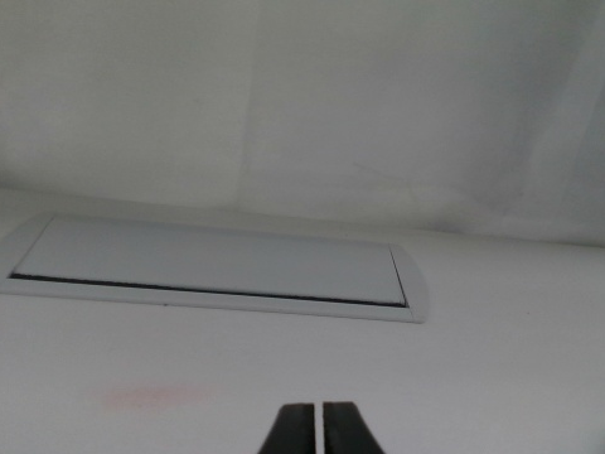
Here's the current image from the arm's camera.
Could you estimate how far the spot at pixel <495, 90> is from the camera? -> about 49.8 centimetres
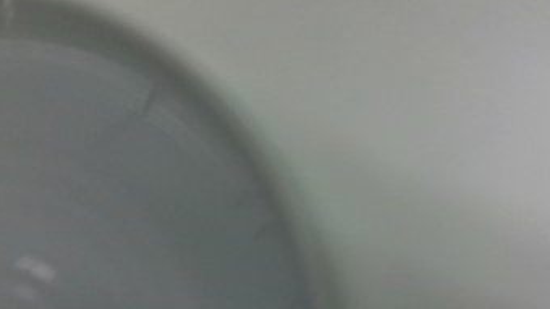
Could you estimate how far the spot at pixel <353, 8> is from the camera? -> about 20.2 centimetres
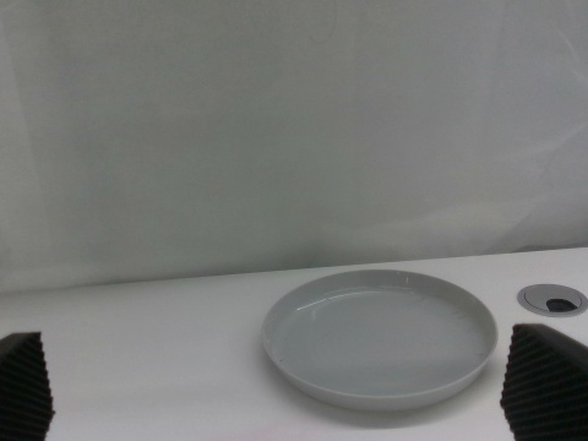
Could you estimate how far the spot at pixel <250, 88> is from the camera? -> about 55.1 centimetres
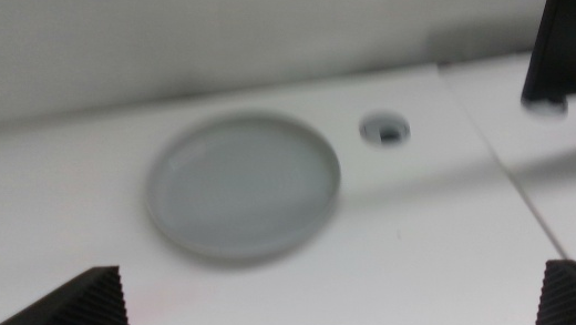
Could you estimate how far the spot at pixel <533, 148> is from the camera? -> about 52.5 centimetres
